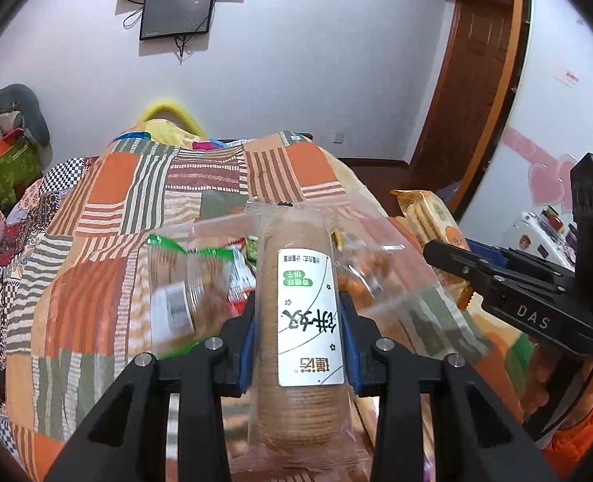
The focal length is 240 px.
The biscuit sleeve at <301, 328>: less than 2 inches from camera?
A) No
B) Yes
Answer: A) No
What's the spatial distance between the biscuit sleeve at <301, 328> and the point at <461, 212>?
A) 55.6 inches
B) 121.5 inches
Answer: A) 55.6 inches
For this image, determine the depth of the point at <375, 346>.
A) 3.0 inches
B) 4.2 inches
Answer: A) 3.0 inches
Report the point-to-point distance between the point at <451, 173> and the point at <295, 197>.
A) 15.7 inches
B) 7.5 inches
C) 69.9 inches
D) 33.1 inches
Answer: C) 69.9 inches
